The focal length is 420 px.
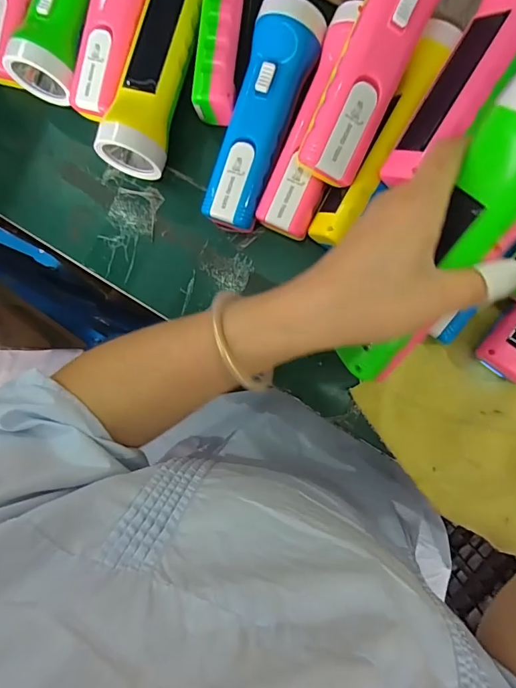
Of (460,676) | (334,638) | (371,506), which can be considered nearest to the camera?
(334,638)

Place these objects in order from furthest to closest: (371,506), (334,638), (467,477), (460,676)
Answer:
(371,506) > (467,477) > (460,676) > (334,638)

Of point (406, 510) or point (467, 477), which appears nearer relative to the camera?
point (467, 477)

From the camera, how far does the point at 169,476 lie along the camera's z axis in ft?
0.804

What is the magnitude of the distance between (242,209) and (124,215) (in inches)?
4.49

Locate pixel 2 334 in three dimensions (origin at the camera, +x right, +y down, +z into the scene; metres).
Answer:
(-0.251, -0.009, 0.423)

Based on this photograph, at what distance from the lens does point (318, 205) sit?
330mm

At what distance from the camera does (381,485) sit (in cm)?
41.5

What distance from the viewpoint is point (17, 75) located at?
358 mm

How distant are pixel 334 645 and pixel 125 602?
88 millimetres

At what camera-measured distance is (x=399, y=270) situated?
19.9cm

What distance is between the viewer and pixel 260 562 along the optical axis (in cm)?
20.6

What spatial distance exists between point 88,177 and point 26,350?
183 mm

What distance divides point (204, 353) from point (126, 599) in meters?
0.123

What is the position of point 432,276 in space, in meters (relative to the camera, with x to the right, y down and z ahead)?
(0.083, -0.032, 0.201)

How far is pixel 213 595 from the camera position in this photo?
178 millimetres

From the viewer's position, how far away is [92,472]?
22.9 centimetres

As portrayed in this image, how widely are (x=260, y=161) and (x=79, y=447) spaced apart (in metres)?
0.239

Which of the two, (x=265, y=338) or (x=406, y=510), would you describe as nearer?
(x=265, y=338)

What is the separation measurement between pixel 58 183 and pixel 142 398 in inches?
9.84

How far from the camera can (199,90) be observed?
0.331m

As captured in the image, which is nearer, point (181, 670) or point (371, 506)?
point (181, 670)

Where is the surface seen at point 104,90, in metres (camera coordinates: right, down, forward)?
(-0.121, -0.201, 0.346)
